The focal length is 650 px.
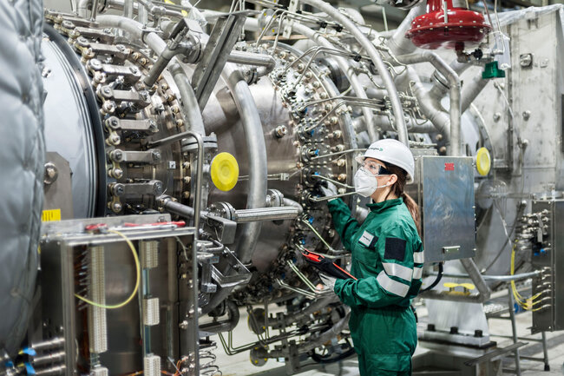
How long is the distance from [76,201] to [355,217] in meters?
1.63

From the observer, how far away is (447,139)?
385cm

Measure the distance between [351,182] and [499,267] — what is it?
1978 millimetres

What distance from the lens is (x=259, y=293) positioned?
3.25m

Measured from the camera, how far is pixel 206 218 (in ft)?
8.11

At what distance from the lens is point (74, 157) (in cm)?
217

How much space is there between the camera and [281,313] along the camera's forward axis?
11.6ft

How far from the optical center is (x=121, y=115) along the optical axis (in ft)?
7.61

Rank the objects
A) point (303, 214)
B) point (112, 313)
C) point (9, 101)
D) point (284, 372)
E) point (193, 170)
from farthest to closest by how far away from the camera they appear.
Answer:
point (284, 372) > point (303, 214) > point (193, 170) > point (112, 313) > point (9, 101)

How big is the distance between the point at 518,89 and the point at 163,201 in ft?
10.8

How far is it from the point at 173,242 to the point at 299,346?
1.85 meters

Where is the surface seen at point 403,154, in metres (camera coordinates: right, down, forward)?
(0.52, -0.14, 2.76)

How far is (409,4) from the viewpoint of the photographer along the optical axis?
339cm

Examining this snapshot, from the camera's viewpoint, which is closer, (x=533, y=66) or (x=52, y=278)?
(x=52, y=278)

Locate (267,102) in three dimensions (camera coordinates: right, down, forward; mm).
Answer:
(-68, -406, 3115)

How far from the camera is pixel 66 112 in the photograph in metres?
2.20

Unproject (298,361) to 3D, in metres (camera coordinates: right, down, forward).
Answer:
(0.09, 0.96, 3.60)

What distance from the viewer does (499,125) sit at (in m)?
4.80

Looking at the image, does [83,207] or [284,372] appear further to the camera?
[284,372]

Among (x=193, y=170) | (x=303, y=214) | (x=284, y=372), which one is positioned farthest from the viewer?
(x=284, y=372)

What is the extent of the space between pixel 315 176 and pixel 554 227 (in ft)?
6.88

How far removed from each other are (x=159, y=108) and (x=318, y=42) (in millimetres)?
1346

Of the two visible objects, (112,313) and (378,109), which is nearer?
(112,313)
